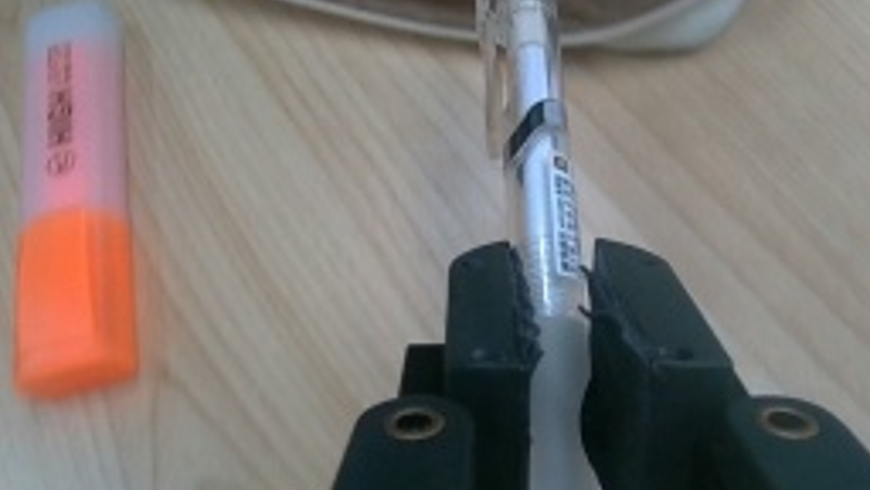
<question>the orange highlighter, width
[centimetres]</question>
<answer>Around 2.4 cm across.</answer>
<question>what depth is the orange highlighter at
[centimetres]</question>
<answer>The camera is 15.6 cm from the orange highlighter.</answer>
